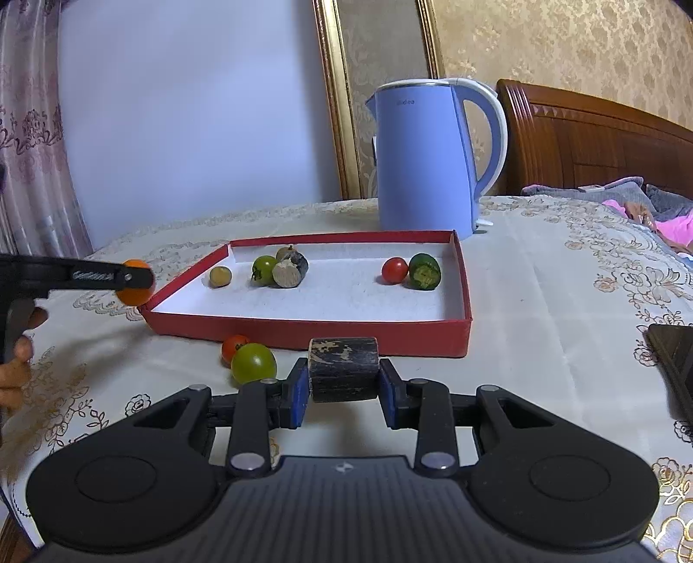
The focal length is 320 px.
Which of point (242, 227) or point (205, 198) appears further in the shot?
point (205, 198)

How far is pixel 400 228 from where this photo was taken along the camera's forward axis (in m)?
0.450

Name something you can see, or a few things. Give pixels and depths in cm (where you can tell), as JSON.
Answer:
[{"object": "wooden headboard", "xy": [607, 143]}, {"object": "blue electric kettle", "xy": [427, 160], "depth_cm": 39.6}, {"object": "green tomato", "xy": [253, 362], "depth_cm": 21.3}, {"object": "red cherry tomato", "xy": [234, 346]}, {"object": "tablecloth", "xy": [542, 303], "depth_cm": 26.6}, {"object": "small yellow-brown round fruit", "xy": [220, 277], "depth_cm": 38.4}]

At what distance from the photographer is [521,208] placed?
21.31 inches

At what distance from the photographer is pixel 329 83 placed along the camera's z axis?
0.903 meters

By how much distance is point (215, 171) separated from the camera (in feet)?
3.678

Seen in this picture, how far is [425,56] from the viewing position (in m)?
0.869

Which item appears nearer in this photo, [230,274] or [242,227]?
[230,274]

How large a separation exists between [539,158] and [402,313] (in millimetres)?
1058

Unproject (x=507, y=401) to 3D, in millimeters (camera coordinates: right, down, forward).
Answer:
(47, 32, 80)

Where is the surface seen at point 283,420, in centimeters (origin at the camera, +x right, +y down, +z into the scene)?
(-1.9, 4.0, 9.2)

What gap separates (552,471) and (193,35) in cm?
146.1

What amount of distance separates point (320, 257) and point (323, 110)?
85.5 cm

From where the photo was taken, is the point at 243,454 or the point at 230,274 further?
the point at 230,274

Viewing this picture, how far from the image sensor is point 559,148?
93.8 centimetres

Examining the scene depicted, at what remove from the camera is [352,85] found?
36.32 inches

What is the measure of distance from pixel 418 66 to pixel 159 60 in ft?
3.321

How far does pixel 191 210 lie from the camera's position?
3.872 ft
